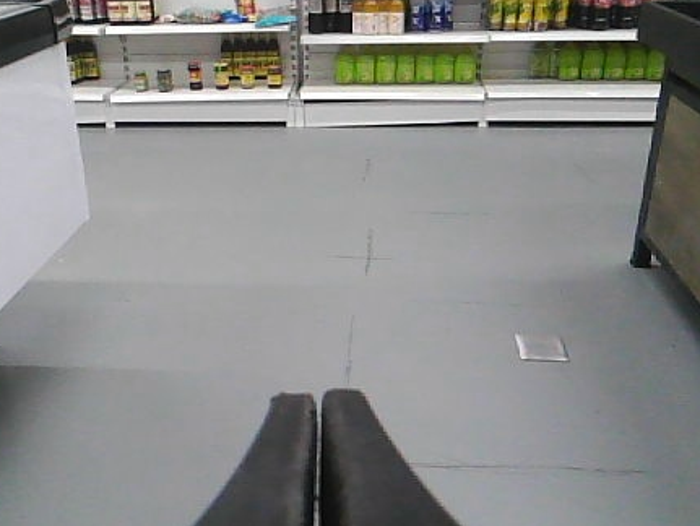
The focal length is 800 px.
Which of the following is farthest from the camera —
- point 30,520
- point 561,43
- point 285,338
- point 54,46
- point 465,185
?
point 561,43

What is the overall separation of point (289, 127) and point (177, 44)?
75.7 centimetres

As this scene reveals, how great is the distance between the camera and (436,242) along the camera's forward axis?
8.482ft

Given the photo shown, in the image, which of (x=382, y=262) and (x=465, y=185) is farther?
(x=465, y=185)

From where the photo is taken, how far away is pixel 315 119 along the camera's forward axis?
3894 millimetres

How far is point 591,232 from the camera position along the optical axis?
2.636 m

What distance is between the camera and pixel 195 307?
2.193 m

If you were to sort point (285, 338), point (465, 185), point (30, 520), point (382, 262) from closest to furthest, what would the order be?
point (30, 520), point (285, 338), point (382, 262), point (465, 185)

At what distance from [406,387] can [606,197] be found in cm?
144.5

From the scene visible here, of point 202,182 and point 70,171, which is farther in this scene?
point 202,182

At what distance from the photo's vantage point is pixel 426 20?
383.4 cm

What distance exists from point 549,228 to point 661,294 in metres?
0.524

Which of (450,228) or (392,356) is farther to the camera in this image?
(450,228)

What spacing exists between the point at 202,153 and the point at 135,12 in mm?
904

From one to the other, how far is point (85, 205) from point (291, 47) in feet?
7.775

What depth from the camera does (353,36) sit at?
383.3cm

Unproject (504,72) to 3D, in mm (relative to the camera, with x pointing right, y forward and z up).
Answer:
(766, 4051, 951)

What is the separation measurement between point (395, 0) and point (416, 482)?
387.9 centimetres

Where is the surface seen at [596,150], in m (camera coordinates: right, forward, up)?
(1.037, 3.455, 0.476)

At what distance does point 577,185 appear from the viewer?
305.6 cm

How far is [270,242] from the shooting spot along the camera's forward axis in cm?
260.3

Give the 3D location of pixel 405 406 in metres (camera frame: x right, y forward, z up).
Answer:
(0.119, 1.764, -0.313)

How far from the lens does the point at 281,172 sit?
3261 mm
